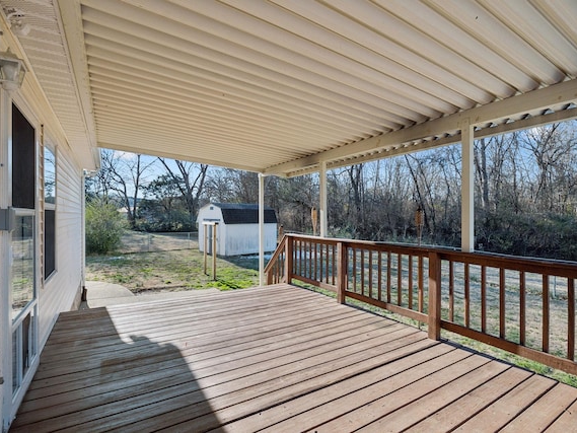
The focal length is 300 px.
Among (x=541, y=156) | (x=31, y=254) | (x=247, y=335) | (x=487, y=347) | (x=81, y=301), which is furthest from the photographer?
(x=541, y=156)

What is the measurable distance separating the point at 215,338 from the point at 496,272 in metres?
9.44

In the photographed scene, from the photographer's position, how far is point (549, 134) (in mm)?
11496

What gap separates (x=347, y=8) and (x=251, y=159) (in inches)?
179

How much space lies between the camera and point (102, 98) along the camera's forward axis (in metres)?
3.10

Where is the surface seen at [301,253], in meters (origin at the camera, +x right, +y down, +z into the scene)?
(0.22, 0.63, 5.18)

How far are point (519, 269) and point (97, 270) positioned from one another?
1106cm

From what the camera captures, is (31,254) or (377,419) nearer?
(377,419)

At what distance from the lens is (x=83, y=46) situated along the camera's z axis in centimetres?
187

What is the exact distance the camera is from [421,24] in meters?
1.98

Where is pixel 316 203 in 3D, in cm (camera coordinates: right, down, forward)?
(168, -80, 1824)

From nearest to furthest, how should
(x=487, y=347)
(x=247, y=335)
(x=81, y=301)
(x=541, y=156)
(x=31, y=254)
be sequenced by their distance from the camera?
1. (x=31, y=254)
2. (x=247, y=335)
3. (x=487, y=347)
4. (x=81, y=301)
5. (x=541, y=156)

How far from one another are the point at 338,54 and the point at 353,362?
254 cm

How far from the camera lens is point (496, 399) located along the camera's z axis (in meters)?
2.13

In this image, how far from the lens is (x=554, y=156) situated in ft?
37.2

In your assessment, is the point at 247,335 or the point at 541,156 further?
the point at 541,156

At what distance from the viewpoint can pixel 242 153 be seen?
18.7ft

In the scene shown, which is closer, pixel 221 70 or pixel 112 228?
pixel 221 70

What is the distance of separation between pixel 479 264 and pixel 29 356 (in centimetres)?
387

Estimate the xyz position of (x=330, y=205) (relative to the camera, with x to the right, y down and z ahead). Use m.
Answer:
(2.40, -0.65, 17.69)

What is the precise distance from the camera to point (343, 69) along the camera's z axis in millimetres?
2545

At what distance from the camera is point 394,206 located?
15.6 meters

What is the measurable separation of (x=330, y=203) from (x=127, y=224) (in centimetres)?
1091
